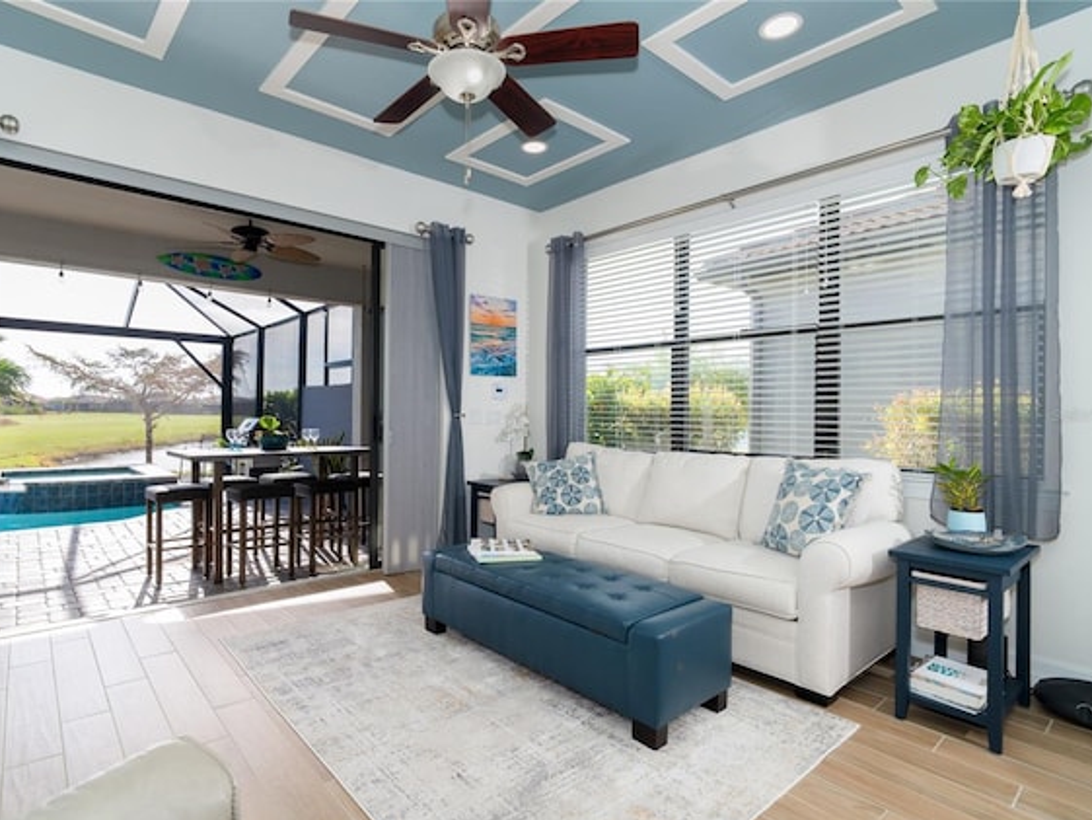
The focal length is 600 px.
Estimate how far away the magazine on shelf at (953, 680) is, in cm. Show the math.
Edge pixels: (910, 671), (987, 696)
Actual size: about 31.5 cm
Size in the image = sqrt((987 - 910)^2 + (696 - 671)^2) = 81 px
Distance from the camera = focal length * actual size / size in the image = 600 * 31.5 / 81 = 233.3 cm
